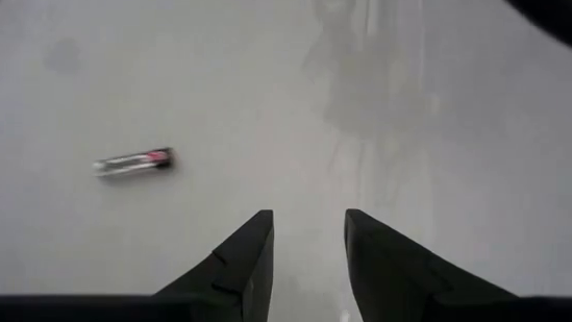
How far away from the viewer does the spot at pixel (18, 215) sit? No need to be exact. Approx. 20 cm
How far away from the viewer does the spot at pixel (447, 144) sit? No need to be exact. Approx. 26 cm
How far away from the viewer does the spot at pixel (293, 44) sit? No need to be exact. Approx. 27 cm
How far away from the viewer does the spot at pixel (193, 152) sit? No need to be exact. Approx. 23 cm
